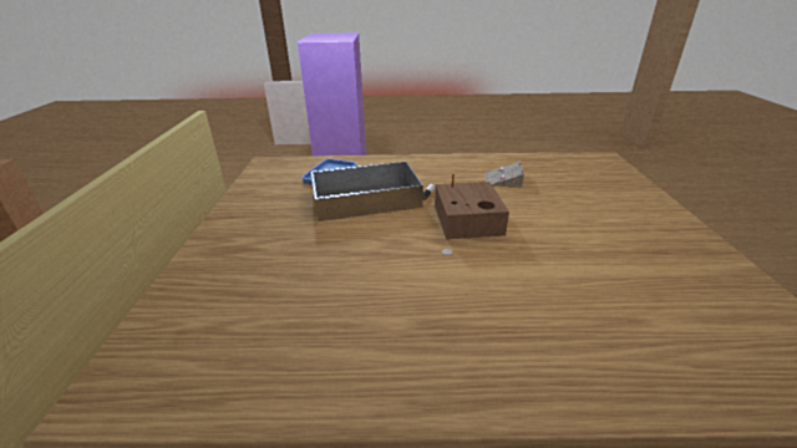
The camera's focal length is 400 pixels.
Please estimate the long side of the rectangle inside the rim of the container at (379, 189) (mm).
251
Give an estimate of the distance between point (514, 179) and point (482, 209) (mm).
266
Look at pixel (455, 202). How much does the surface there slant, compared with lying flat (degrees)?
0
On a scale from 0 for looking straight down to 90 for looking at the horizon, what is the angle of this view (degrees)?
59
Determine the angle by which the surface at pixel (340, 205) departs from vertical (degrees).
0
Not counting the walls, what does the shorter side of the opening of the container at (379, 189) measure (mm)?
150
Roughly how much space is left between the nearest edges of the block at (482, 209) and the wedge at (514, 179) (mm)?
100
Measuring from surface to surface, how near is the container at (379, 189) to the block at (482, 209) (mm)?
30
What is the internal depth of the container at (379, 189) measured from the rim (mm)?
59
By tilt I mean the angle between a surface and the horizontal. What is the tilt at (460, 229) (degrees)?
90
